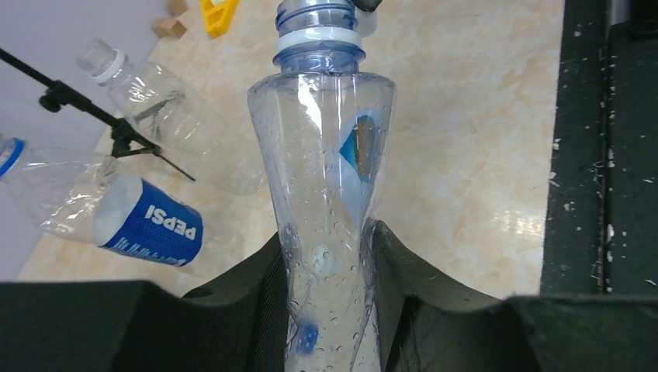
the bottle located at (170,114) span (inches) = 8.3
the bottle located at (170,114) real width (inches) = 2.4
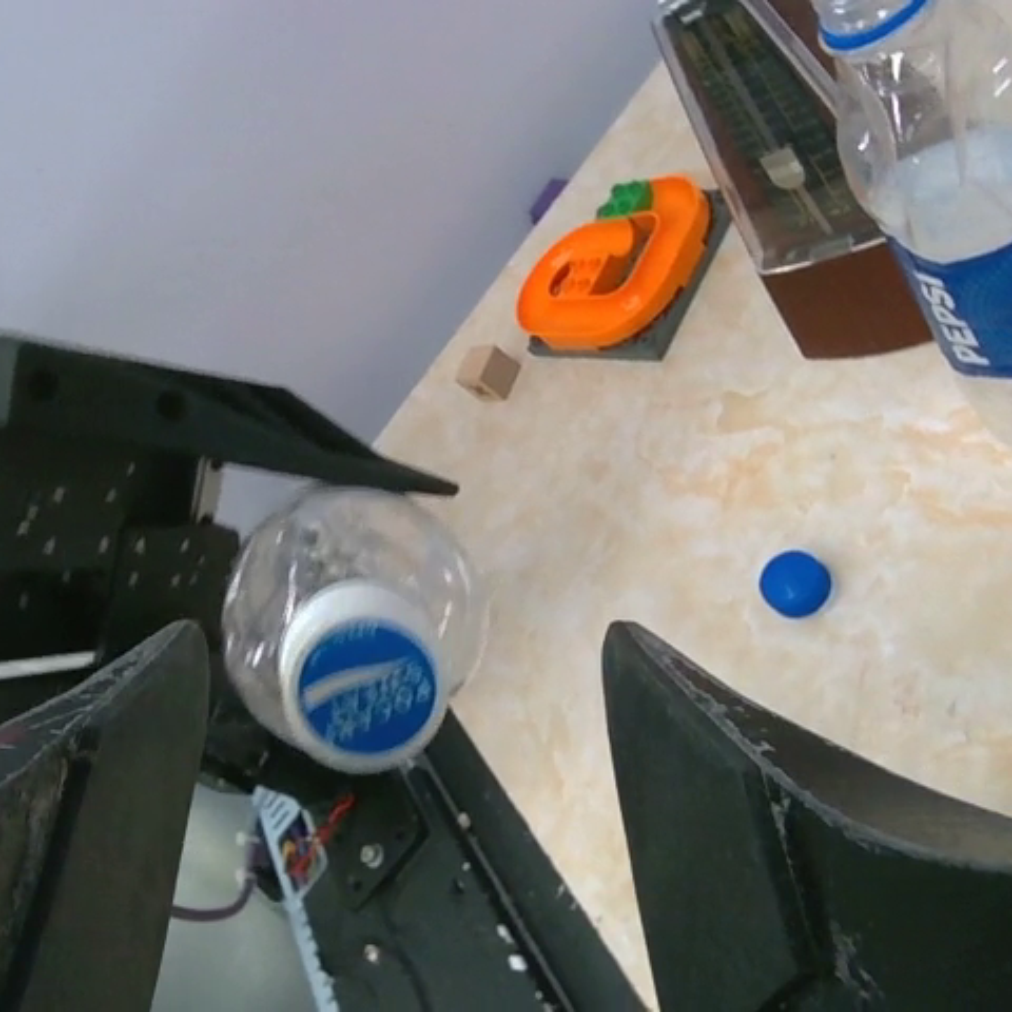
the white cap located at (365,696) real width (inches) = 1.1
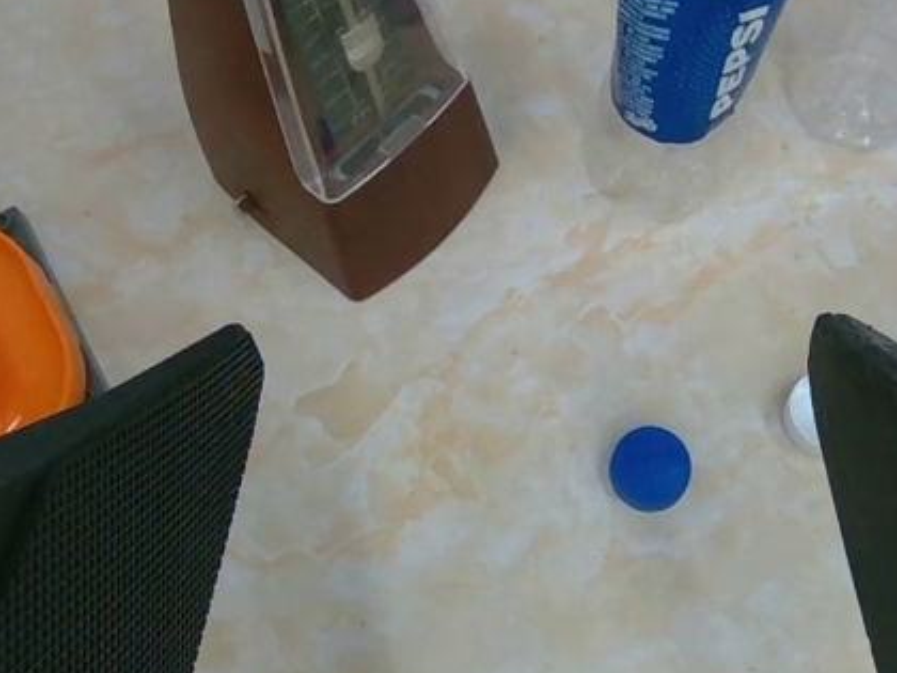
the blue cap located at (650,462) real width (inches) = 1.2
